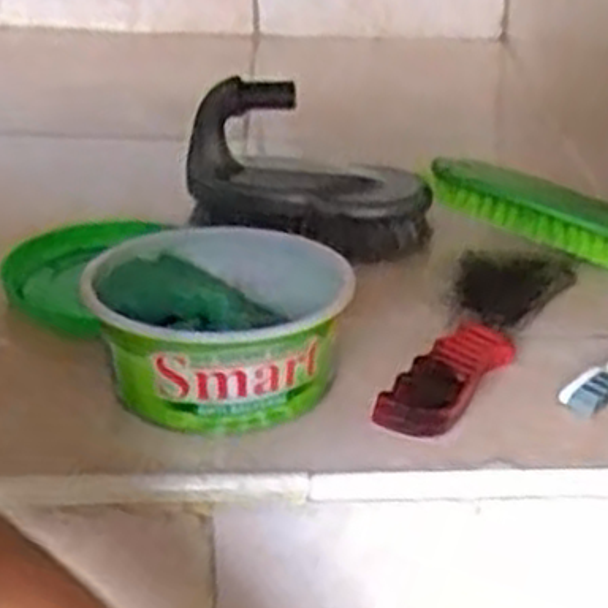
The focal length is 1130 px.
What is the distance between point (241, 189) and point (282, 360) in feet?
0.69

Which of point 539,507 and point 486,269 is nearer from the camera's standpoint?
point 539,507

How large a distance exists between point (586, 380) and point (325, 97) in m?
0.69

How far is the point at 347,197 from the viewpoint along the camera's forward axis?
63.9cm

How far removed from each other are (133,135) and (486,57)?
1.169 feet

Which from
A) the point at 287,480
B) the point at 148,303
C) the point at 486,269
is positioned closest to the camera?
the point at 287,480

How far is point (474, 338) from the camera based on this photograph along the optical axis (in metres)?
0.52

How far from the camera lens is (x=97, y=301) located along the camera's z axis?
473mm

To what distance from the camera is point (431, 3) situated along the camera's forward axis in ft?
3.72

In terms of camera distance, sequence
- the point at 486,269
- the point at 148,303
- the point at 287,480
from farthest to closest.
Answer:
the point at 486,269
the point at 148,303
the point at 287,480

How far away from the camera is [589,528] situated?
0.45m

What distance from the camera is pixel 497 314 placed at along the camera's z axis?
55.6 centimetres

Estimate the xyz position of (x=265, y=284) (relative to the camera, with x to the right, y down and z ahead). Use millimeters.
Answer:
(-18, -9, 542)

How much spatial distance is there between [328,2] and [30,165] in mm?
335

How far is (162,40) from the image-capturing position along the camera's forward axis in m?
1.15

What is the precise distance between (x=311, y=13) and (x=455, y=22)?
0.14 m

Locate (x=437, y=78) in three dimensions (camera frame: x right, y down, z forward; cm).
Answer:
(13.1, -21.8, 111.1)

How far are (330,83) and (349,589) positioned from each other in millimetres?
759

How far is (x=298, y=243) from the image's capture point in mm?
534

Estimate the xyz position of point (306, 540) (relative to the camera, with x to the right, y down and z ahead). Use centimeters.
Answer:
(0.1, 9.4, 44.7)

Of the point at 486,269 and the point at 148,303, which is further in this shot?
the point at 486,269

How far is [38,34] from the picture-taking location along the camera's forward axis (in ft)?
3.72

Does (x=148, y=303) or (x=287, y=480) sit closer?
(x=287, y=480)
